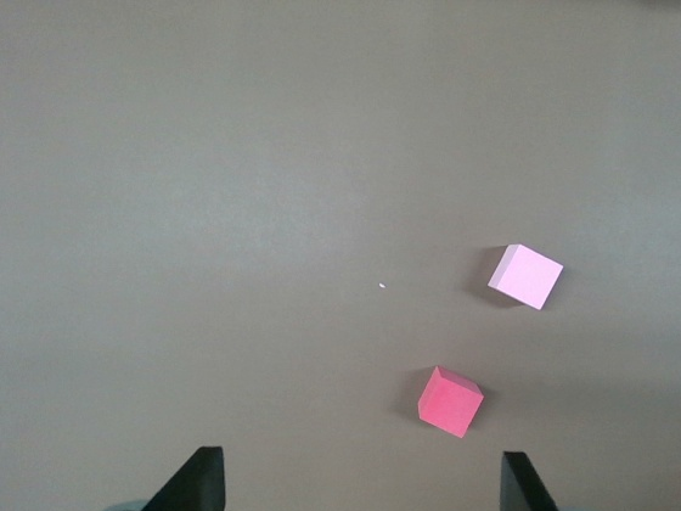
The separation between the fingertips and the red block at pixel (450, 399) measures forty-three centimetres.
